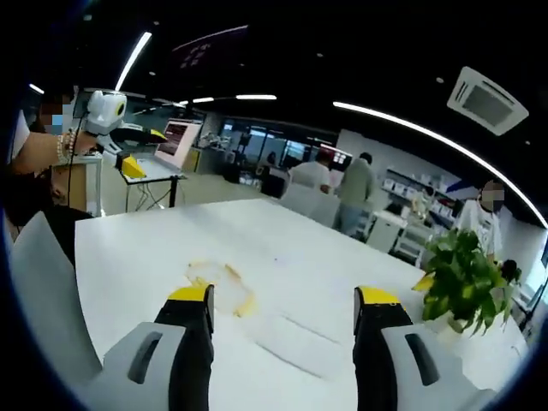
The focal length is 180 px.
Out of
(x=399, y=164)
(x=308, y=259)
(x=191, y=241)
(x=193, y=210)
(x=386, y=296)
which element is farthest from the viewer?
(x=399, y=164)

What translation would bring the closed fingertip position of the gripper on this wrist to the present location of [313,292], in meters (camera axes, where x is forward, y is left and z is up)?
(0.358, -0.083, -0.189)

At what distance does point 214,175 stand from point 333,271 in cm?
540.5

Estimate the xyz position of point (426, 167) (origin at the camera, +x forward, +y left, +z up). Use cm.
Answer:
(410.0, -440.8, 126.5)

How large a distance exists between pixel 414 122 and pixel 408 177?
188.1cm

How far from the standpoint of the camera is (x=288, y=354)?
0.27 meters

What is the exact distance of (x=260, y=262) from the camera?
0.56 m

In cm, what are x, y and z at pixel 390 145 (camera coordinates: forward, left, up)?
(452.8, -329.9, 190.5)

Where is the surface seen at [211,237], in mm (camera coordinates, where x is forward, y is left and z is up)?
(607, 250, -102)

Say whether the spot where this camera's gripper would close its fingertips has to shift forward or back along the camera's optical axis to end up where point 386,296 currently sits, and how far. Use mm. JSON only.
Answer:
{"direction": "back", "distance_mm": 44}

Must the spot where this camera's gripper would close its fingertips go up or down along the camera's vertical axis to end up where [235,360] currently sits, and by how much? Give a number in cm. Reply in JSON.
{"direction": "down", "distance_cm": 21.1}

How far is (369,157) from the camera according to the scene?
8.092 ft

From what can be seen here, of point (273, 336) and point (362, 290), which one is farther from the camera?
point (273, 336)

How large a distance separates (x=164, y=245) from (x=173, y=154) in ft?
1.59

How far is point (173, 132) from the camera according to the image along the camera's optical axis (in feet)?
2.50

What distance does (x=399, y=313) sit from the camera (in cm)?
6.6

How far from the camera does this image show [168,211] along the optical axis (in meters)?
0.67

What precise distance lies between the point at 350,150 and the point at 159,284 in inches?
224.04

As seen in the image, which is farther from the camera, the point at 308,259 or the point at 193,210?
the point at 193,210

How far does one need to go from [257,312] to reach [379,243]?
293.5 centimetres

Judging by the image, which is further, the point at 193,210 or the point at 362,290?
the point at 193,210

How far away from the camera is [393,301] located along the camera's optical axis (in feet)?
0.25

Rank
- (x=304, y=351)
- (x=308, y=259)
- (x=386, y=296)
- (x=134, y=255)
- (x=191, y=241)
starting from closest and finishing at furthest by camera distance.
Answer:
(x=386, y=296) → (x=304, y=351) → (x=134, y=255) → (x=191, y=241) → (x=308, y=259)

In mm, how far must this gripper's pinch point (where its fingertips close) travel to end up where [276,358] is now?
260

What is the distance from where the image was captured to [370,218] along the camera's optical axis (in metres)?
2.82

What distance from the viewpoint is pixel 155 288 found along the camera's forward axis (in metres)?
0.31

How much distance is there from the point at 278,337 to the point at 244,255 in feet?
1.02
